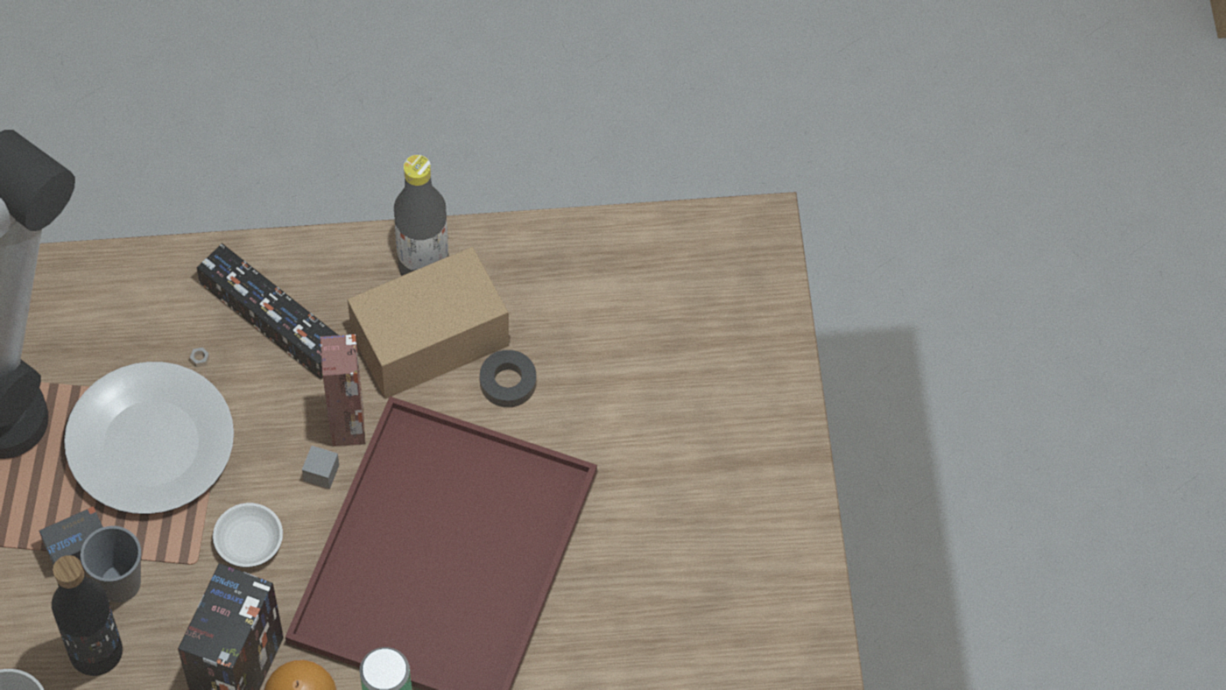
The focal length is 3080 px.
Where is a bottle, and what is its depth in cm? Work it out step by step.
Pixel: (85, 619)
Opposite edges: (56, 624), (109, 606)
Size in pixels = sqrt((109 - 56)^2 + (624 - 606)^2) = 56 px
True size: about 5.9 cm
Depth = focal length * true size / size in pixels = 3080 * 5.9 / 56 = 324.5 cm
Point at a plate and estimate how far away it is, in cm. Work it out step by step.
Pixel: (149, 437)
Opposite edges: (65, 437), (232, 437)
Size in pixels = 232 - 65 = 167 px
True size: about 19.0 cm
Depth = focal length * true size / size in pixels = 3080 * 19.0 / 167 = 350.4 cm
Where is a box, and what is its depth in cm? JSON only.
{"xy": [232, 633], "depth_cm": 326.1}
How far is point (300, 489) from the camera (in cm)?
351.3
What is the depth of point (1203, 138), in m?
4.77
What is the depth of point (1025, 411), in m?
4.55
